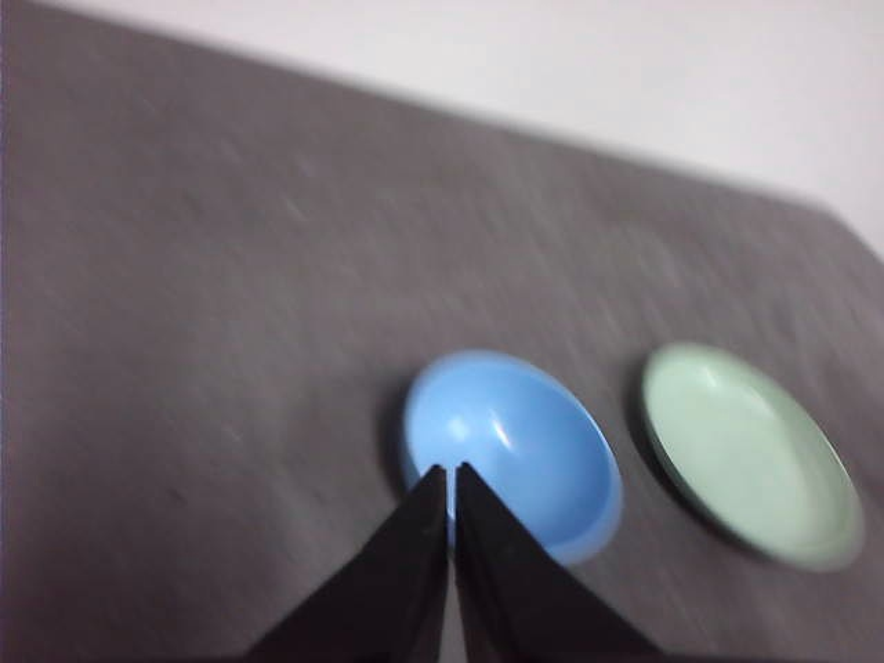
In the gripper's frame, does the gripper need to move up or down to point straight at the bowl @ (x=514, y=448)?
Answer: down
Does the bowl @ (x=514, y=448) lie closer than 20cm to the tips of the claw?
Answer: no
